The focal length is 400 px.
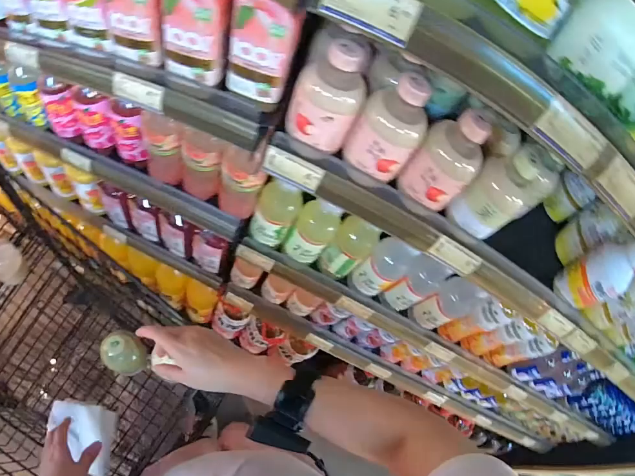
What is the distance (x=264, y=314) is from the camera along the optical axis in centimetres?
94.7

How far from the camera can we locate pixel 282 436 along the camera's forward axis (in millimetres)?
400

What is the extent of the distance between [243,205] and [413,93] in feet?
1.096

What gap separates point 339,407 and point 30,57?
22.02 inches

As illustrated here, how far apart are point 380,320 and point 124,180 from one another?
50.5cm

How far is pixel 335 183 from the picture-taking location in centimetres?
44.1

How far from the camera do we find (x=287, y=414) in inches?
15.34

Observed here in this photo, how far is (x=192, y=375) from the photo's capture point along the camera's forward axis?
398mm

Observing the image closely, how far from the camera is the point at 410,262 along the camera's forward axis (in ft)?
1.965

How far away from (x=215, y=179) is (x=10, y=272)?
1.370 feet

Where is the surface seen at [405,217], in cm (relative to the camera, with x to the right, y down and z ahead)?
(10.3, -2.3, 45.0)

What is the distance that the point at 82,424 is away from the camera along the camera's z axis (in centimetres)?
52.0

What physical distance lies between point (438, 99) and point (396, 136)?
0.497 feet

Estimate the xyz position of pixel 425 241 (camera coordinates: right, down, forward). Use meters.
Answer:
(0.130, 0.003, 0.459)

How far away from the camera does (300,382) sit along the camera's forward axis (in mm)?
399

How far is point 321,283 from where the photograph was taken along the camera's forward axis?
2.160ft

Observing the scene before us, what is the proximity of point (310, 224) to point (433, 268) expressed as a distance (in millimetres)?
205

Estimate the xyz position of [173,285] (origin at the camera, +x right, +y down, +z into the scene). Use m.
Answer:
(-0.376, 0.126, 0.989)
